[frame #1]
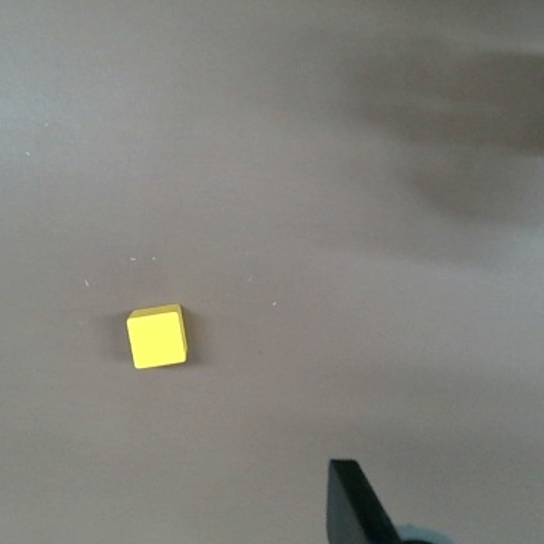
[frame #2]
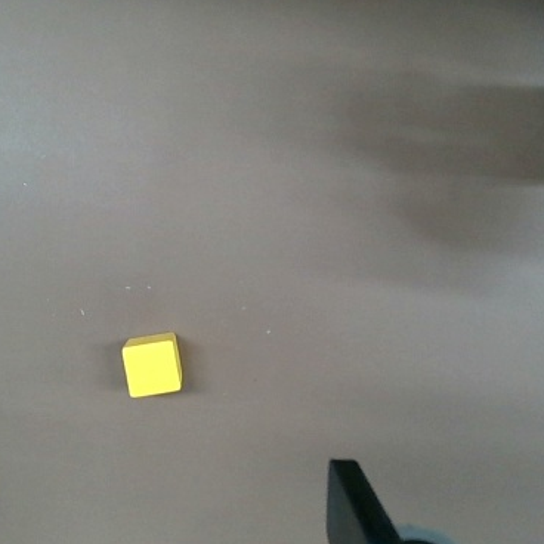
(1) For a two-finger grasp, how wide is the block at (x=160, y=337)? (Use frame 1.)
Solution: Roughly 2.2 inches
